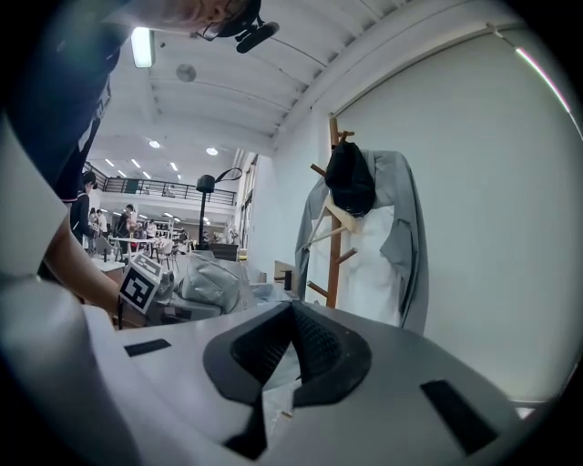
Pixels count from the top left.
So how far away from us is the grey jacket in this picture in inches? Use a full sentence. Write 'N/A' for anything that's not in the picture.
The grey jacket sits 9.3 in from the camera.
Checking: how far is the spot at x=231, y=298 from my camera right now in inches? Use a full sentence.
The z-distance from the camera to the spot at x=231, y=298 is 9.3 in.
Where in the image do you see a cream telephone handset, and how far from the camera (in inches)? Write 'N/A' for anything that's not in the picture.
N/A
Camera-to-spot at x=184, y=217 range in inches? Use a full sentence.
The distance from the camera to the spot at x=184, y=217 is 199.8 in.
